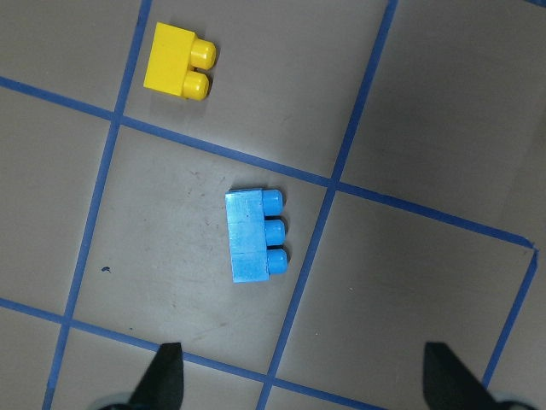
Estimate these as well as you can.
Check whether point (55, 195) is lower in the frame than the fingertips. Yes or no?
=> no
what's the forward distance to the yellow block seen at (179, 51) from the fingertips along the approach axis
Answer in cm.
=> 24.2 centimeters
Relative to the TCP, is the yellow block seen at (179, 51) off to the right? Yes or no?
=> no
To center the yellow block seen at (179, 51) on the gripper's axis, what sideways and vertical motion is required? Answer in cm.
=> left by 10.6 centimeters, then up by 18.0 centimeters
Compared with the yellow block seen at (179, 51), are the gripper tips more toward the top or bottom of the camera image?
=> bottom
